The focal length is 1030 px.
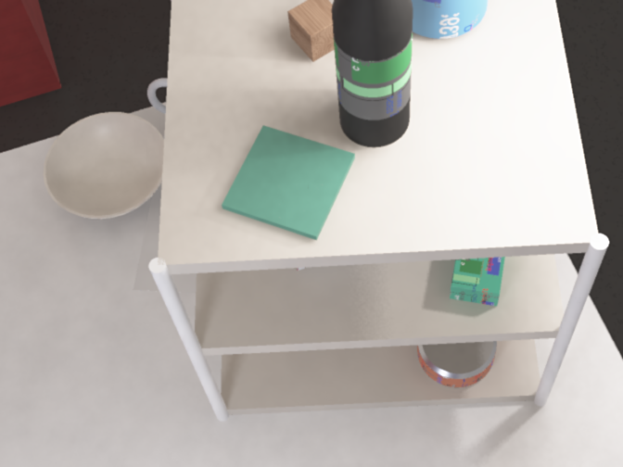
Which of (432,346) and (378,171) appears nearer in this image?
(378,171)

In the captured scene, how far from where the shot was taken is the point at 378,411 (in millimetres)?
1129

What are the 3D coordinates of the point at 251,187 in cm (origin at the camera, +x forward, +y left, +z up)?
(84.2, 4.9, 3.8)

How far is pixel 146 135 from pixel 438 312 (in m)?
0.503

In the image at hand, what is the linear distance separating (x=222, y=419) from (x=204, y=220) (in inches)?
14.29

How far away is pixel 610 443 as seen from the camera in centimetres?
109.5

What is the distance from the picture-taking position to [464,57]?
35.43 inches

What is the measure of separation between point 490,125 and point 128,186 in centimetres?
57.2

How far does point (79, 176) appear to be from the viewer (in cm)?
130.0

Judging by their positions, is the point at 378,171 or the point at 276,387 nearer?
the point at 378,171

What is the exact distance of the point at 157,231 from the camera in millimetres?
1260

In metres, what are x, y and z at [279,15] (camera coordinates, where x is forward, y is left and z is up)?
(0.938, 0.029, 0.200)

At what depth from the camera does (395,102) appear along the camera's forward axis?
0.813 m

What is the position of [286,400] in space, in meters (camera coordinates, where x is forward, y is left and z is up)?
(1.124, 0.027, -0.183)

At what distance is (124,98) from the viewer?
2253 mm

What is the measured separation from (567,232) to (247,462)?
47.7 centimetres

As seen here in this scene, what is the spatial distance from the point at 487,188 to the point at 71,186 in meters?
0.634

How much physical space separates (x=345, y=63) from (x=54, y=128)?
1.566m

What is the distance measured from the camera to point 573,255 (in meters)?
1.994

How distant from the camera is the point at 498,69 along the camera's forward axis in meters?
0.892
